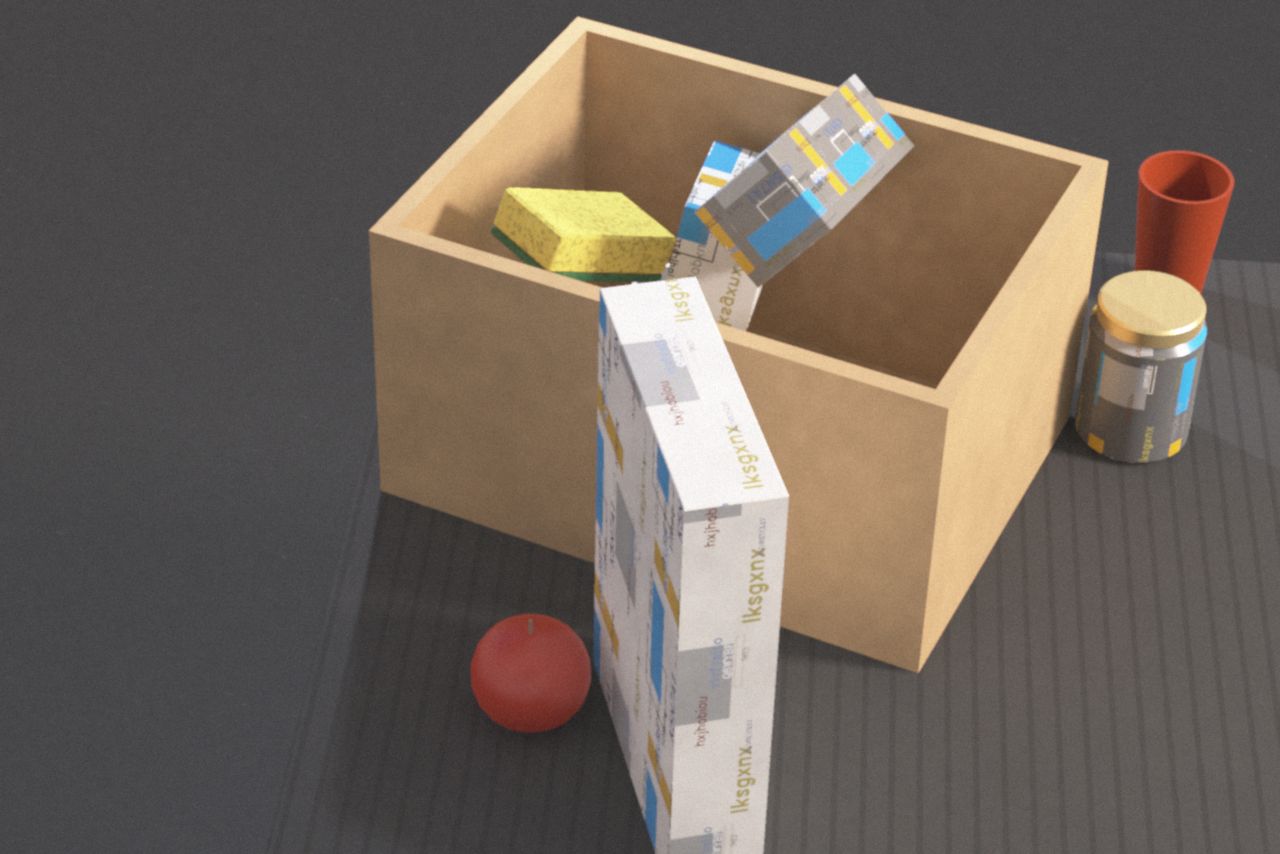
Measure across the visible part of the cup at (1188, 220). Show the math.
True span ≈ 6.2 cm
Edge pixels: (1138, 205), (1219, 229)
Apparent span = √((1219 - 1138)² + (229 - 205)²) = 84 px
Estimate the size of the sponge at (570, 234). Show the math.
True span ≈ 12.3 cm
Edge pixels: (491, 231), (675, 240)
Apparent span = √((675 - 491)² + (240 - 231)²) = 184 px
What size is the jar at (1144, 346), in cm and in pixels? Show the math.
True span ≈ 13.4 cm
Edge pixels: (1125, 461), (1157, 272)
Apparent span = √((1157 - 1125)² + (461 - 272)²) = 192 px
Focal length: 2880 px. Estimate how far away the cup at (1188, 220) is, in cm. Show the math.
Distance = focal length · true span / apparent span = 2880 · 6.2 / 84 = 212.6 cm
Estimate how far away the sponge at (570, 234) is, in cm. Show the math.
Distance = focal length · true span / apparent span = 2880 · 12.3 / 184 = 192.5 cm
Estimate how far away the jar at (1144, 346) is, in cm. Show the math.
Distance = focal length · true span / apparent span = 2880 · 13.4 / 192 = 201.0 cm
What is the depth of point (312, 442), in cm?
302.1
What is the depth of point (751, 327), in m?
2.145
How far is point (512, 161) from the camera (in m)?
2.002
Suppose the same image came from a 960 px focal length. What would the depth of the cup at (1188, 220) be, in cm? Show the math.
Distance = focal length · true span / apparent span = 960 · 6.2 / 84 = 70.9 cm
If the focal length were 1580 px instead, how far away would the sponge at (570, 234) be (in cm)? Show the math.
Distance = focal length · true span / apparent span = 1580 · 12.3 / 184 = 105.6 cm
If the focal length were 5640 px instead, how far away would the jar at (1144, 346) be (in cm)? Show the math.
Distance = focal length · true span / apparent span = 5640 · 13.4 / 192 = 393.6 cm
